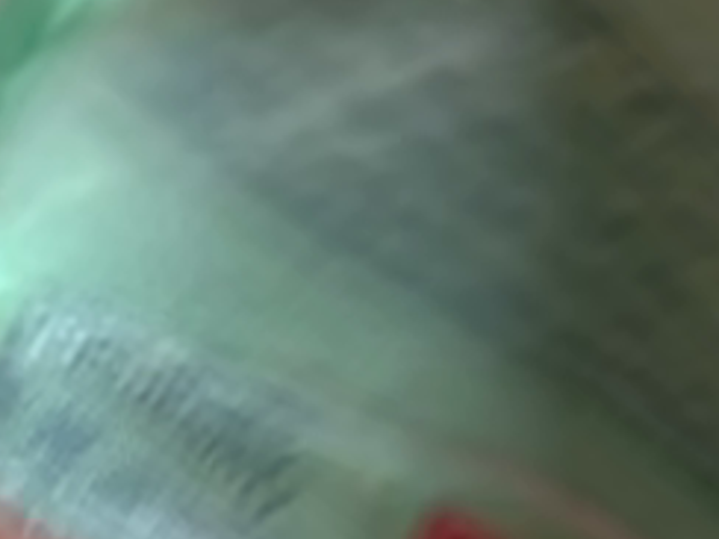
the green packet near (637, 313) observed depth: 3 inches
depth at pixel (608, 157): 3 inches
pixel (431, 334) distance to camera: 3 inches
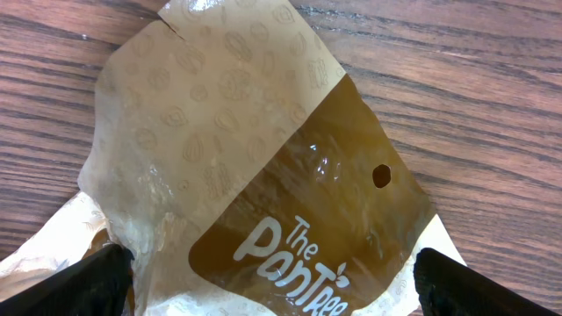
the pouch near (263, 175) observed depth: 3 inches
depth at pixel (242, 274): 3 inches
pixel (109, 213) distance to camera: 3 inches
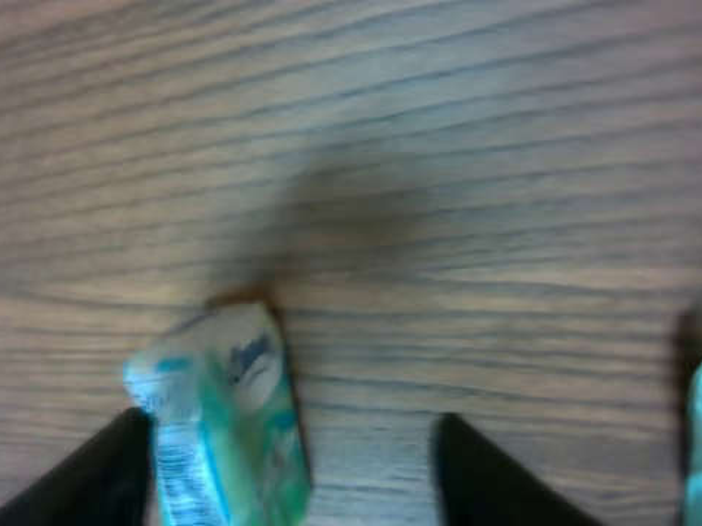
the packet near (225, 409) observed depth: 4 inches
depth at pixel (101, 244): 6 inches
pixel (635, 316) distance to camera: 6 inches
